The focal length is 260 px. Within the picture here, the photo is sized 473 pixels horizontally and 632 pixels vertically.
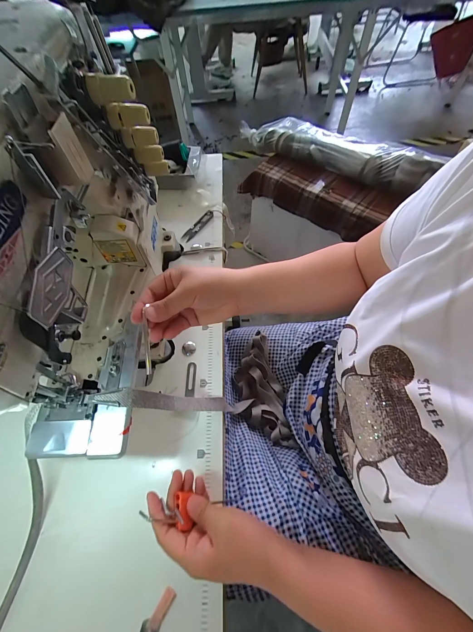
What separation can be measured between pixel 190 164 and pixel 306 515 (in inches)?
29.02

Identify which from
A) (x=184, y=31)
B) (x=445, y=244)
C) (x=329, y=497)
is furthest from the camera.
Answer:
(x=184, y=31)

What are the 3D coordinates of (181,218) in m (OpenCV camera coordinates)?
(-0.126, -0.221, 0.595)

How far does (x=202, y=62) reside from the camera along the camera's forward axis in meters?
1.697

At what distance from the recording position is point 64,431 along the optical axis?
0.925 feet

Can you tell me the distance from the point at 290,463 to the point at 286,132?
1244 millimetres

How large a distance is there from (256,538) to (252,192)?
1.229 metres

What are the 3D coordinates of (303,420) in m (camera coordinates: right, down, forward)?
(0.118, 0.184, 0.460)

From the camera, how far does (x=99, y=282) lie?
0.363m

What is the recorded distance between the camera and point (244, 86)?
206.3 centimetres

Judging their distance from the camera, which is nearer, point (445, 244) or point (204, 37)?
point (445, 244)

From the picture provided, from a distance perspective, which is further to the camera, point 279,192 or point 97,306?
point 279,192

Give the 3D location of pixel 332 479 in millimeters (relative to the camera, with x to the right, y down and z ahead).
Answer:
(145, 247, 394)

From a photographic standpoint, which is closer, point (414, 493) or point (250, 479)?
point (414, 493)

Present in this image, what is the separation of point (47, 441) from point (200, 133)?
7.950ft

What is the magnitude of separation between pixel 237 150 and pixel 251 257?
1.118 metres

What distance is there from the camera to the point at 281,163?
114.5 centimetres

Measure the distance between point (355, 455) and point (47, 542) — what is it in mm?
378

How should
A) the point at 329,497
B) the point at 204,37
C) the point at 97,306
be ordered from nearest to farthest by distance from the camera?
the point at 97,306 → the point at 329,497 → the point at 204,37

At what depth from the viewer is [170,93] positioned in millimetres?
1851

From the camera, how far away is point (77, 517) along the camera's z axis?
33.3 centimetres

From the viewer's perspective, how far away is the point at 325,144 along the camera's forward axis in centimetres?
109.7

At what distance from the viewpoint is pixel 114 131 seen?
0.957 feet
